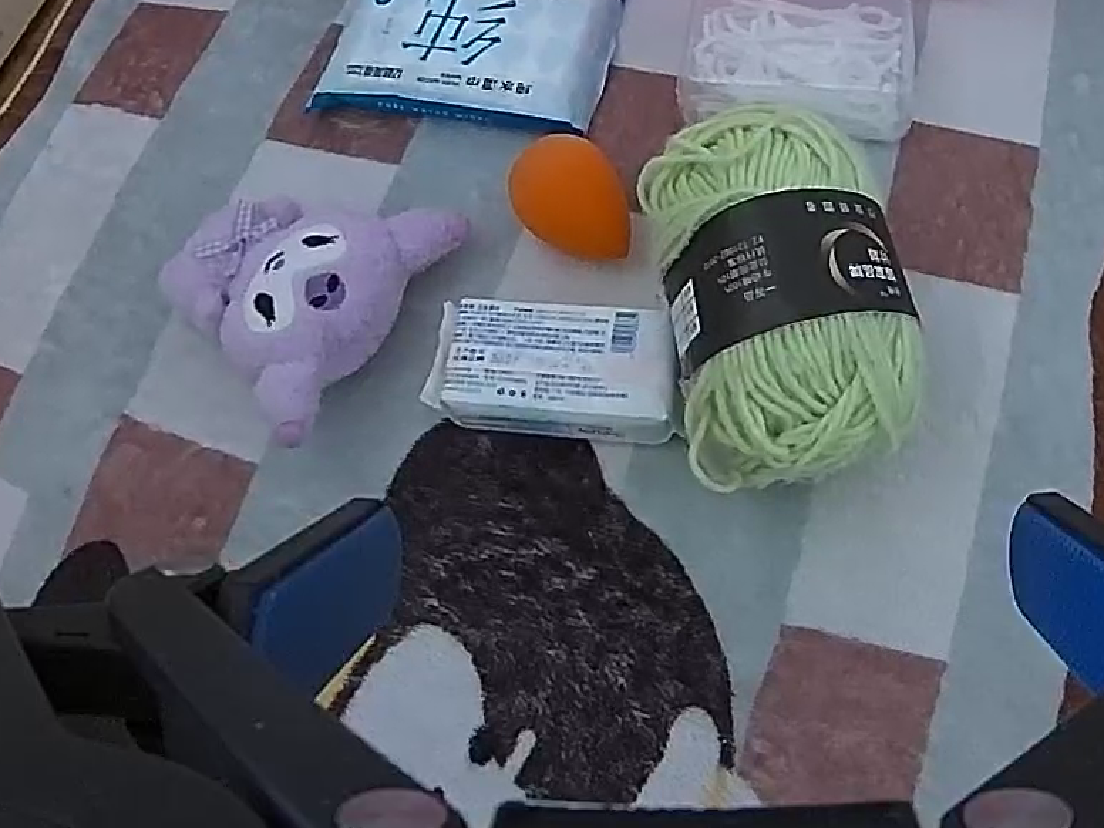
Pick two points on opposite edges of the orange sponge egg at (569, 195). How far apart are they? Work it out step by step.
Real span ~ 4.6 cm
Edge pixels: (561, 132), (577, 258)
Apparent span = sqrt((577 - 561)**2 + (258 - 132)**2) = 127 px
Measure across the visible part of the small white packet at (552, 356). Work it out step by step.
Real span ~ 4.5 cm
Edge pixels: (548, 434), (556, 304)
Apparent span = sqrt((556 - 548)**2 + (434 - 304)**2) = 130 px
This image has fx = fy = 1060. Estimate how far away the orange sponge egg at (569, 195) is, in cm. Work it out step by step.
Distance from the camera = focal length * real span / apparent span = 1060 * 4.6 / 127 = 38.4 cm
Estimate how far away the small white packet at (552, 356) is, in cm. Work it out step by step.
Distance from the camera = focal length * real span / apparent span = 1060 * 4.5 / 130 = 36.7 cm
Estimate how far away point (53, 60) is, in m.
0.474
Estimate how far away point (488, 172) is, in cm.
41.5
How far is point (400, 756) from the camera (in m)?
0.305
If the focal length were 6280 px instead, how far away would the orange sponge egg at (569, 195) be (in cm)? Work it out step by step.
Distance from the camera = focal length * real span / apparent span = 6280 * 4.6 / 127 = 227.5 cm
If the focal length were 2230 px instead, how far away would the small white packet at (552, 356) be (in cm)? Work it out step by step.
Distance from the camera = focal length * real span / apparent span = 2230 * 4.5 / 130 = 77.2 cm
